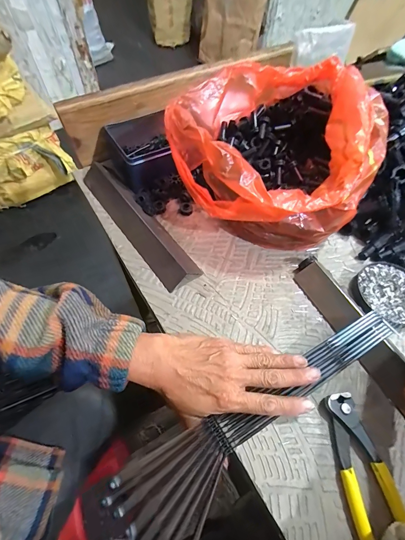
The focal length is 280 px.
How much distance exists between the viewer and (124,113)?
426 millimetres

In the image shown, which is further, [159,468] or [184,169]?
[159,468]

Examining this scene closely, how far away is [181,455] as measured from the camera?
941 mm

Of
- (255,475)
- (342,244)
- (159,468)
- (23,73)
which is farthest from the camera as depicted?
(23,73)

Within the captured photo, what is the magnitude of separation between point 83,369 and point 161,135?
0.384 m

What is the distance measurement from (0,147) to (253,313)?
1.569 meters

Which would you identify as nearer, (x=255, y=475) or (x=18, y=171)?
(x=255, y=475)

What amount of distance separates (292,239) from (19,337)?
0.320m

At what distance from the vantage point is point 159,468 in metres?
0.921

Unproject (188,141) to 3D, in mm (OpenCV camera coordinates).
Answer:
(-16, -150, 327)

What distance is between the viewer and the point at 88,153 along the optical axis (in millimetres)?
449

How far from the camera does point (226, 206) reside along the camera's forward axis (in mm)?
338

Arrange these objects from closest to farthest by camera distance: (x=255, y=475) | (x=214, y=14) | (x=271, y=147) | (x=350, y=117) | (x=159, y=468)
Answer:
(x=255, y=475), (x=350, y=117), (x=271, y=147), (x=159, y=468), (x=214, y=14)

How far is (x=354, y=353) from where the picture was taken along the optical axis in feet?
0.980

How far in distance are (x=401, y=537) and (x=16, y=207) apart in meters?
1.860

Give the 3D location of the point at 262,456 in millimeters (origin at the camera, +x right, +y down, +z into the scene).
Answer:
(57, 175, 263)

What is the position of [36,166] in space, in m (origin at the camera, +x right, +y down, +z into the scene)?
(-0.865, -0.540, 1.461)

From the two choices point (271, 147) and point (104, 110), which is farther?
point (271, 147)

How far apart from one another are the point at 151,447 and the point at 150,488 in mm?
110

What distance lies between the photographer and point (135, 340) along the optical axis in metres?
0.267

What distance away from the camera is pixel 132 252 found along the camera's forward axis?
37.5 centimetres

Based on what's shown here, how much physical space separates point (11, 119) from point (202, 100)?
131.8 cm

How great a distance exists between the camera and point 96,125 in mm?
418
